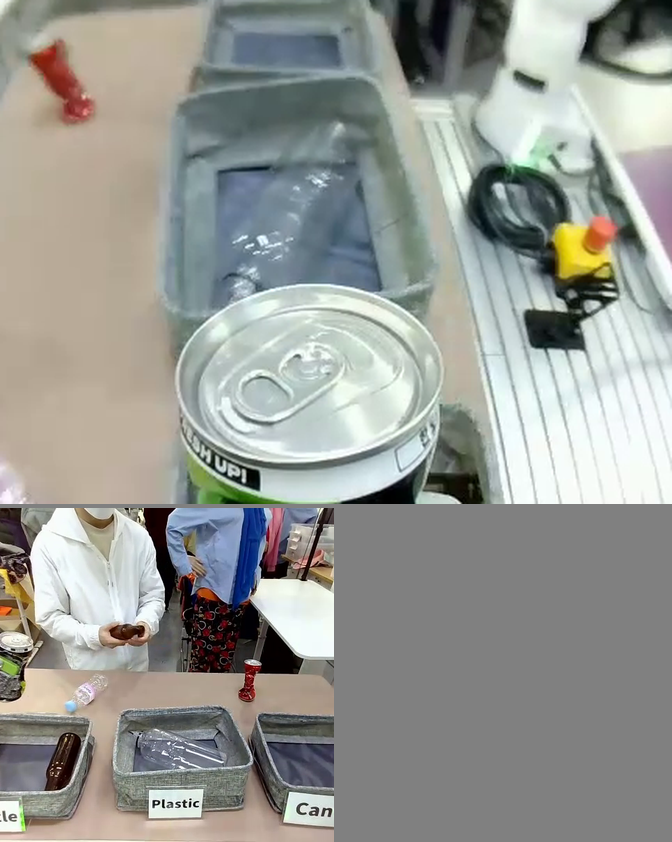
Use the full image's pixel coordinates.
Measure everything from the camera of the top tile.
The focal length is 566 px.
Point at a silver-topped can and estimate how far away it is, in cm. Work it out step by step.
Position in the image: (310, 401)
Edge pixels: (176, 395), (440, 395)
Size in pixels = 440 - 176 = 264 px
True size ≈ 5.3 cm
Depth = focal length · true size / size in pixels = 566 · 5.3 / 264 = 11.4 cm
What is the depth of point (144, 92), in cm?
71.6
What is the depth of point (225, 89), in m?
0.552
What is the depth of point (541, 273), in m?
0.728
